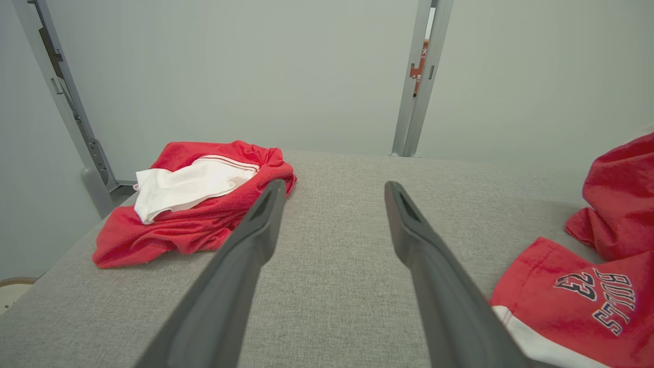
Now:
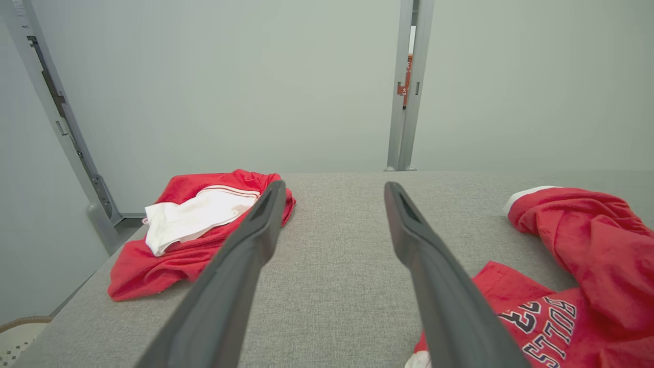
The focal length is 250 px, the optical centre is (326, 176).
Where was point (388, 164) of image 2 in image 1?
[394, 148]
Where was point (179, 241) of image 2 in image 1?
[169, 210]
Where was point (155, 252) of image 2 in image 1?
[144, 220]
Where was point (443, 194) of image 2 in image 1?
[452, 184]
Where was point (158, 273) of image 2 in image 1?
[146, 242]
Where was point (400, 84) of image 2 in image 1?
[414, 66]
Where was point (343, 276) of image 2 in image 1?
[342, 259]
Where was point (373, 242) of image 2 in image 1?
[376, 227]
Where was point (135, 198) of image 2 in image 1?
[131, 165]
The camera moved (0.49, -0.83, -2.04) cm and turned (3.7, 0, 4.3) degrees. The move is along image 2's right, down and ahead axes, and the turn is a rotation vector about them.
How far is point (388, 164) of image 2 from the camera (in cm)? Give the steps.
Match in image 1: (394, 148)
Lens distortion: small
With the camera's turn undone = (394, 148) rotated by (-3.7, 0, -4.3) degrees = (392, 159)
Shift in y = 159 - 164 = -5 px, too small to triangulate
Estimated depth: about 79.8 cm
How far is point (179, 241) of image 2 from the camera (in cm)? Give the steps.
Match in image 1: (169, 210)
Lens distortion: small
With the camera's turn undone = (169, 210) rotated by (-3.7, 0, -4.3) degrees = (171, 238)
Shift in x = 171 - 179 = -8 px, too small to triangulate
Estimated depth: about 25.9 cm
